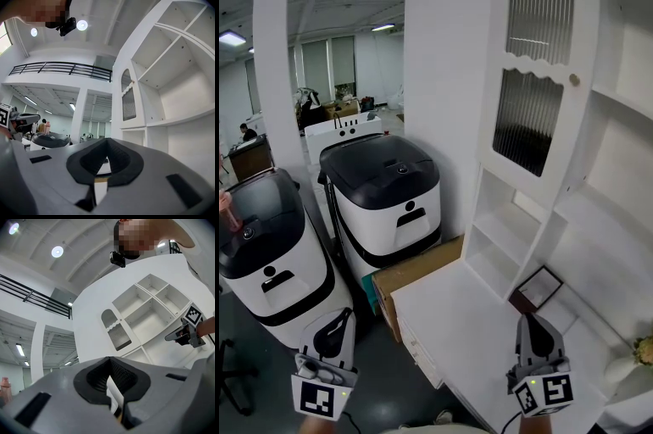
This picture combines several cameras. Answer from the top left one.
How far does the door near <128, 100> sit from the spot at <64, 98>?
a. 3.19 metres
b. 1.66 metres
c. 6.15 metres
a
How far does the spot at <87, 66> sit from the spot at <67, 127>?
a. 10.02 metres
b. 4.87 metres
b
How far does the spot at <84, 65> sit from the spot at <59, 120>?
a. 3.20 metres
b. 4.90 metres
b
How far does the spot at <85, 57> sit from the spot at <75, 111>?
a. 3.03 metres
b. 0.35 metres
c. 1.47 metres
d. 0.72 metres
a
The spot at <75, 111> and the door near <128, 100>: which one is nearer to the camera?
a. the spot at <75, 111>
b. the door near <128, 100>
b
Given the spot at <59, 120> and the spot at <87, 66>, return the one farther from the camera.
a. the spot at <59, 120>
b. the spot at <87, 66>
a
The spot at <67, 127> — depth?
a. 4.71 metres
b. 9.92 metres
a
